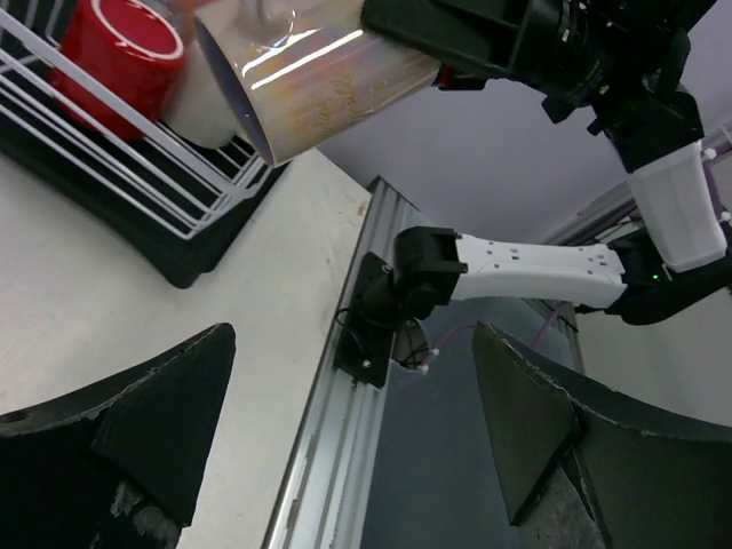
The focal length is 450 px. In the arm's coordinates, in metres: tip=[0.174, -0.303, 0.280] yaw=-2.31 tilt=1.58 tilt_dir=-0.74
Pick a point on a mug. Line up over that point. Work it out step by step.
Mug: at (299, 69)
Where the gripper would land: (111, 523)
Gap right in the picture ≈ -0.042 m, after correcting for the viewing angle (in raw pixels, the point is right of the landing spot)
Gap up in the picture ≈ 0.139 m
Picture right, in the arm's axes = (cos(yaw), sin(yaw)) = (cos(-2.31), sin(-2.31)) = (-0.674, -0.739)
Picture up, in the arm's axes = (-sin(yaw), cos(yaw)) = (0.739, -0.674)
Move = gap right × picture right + gap up × picture up = -0.042 × (-0.674, -0.739) + 0.139 × (0.739, -0.674) = (0.131, -0.063) m
New position = tip + move = (0.174, -0.303) + (0.131, -0.063) = (0.305, -0.366) m
Length of the move = √(0.131² + (-0.063)²) = 0.145 m
Already lined up (within 0.02 m)? 0.145 ≥ 0.02, so no
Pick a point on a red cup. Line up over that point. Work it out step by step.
Red cup: at (118, 40)
Where the gripper would land: (111, 523)
Gap right in the picture ≈ -0.142 m
Gap up in the picture ≈ 0.279 m
Picture right, in the arm's axes = (cos(yaw), sin(yaw)) = (cos(-2.31), sin(-2.31)) = (-0.674, -0.739)
Picture up, in the arm's axes = (-sin(yaw), cos(yaw)) = (0.739, -0.674)
Move = gap right × picture right + gap up × picture up = -0.142 × (-0.674, -0.739) + 0.279 × (0.739, -0.674) = (0.302, -0.083) m
New position = tip + move = (0.174, -0.303) + (0.302, -0.083) = (0.476, -0.386) m
Length of the move = √(0.302² + (-0.083)²) = 0.313 m
Already lined up (within 0.02 m)? 0.313 ≥ 0.02, so no
